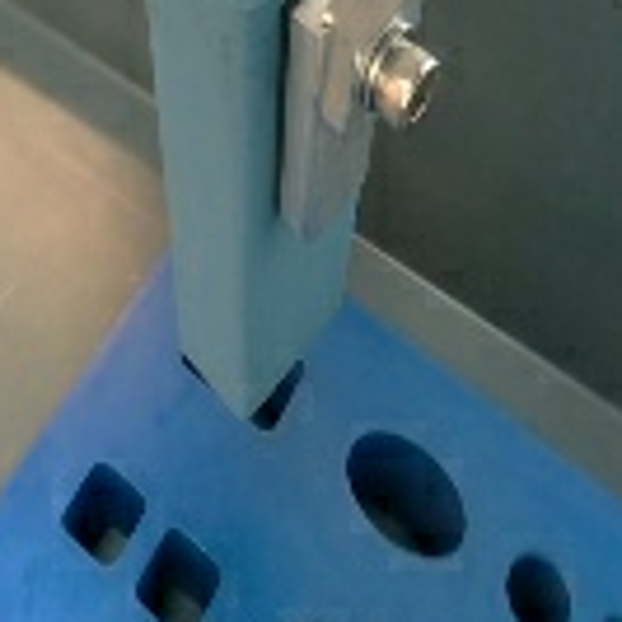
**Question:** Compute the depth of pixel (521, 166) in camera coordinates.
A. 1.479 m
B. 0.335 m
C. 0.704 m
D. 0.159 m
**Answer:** B

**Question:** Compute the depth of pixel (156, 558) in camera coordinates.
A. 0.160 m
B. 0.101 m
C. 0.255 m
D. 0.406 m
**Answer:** C

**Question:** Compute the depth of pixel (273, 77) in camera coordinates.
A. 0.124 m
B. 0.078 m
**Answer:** A

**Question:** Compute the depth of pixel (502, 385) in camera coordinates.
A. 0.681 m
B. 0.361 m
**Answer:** B

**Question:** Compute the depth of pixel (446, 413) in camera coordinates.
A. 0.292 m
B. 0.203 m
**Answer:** A

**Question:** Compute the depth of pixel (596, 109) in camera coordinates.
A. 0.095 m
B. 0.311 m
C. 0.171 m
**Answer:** B

